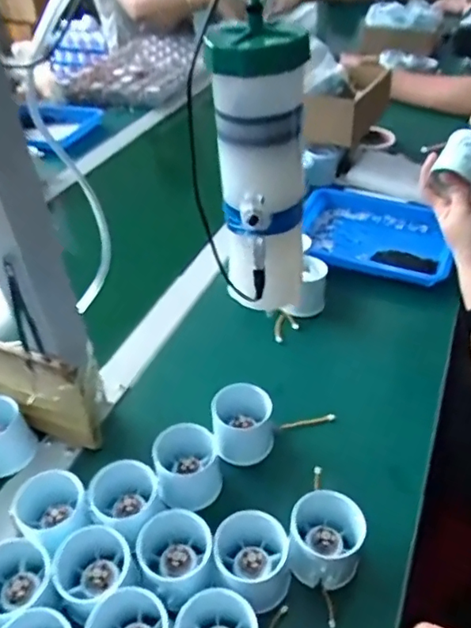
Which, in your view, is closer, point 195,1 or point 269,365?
point 269,365

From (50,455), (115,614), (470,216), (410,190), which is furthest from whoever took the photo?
(410,190)

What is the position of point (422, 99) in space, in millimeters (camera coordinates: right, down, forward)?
(425, -489, 1217)

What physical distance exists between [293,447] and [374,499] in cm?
9.4

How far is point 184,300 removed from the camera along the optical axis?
590 mm

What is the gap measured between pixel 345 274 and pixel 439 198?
14.7 centimetres

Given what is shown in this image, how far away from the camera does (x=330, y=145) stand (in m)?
0.877

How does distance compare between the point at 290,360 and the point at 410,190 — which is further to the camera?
the point at 410,190

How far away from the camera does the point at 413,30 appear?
155.9 cm

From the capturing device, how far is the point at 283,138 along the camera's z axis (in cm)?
32.8

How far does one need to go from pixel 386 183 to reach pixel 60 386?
64.3 centimetres

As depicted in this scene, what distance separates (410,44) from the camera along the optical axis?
1.677 meters

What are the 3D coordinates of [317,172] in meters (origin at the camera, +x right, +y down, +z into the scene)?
(0.136, -0.235, 0.884)

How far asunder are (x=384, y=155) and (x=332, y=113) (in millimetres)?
176

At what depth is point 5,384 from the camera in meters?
0.491

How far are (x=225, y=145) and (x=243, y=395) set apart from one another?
239mm

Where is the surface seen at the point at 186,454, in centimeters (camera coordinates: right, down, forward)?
(-4.3, 12.5, 47.2)

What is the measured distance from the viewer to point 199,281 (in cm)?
58.0

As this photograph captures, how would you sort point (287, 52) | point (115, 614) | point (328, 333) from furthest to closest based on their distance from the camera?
point (328, 333) → point (115, 614) → point (287, 52)

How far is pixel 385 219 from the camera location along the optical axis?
79.6 cm

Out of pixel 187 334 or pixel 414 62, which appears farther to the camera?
pixel 414 62

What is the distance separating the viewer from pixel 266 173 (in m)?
0.338

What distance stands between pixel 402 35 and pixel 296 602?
1691mm
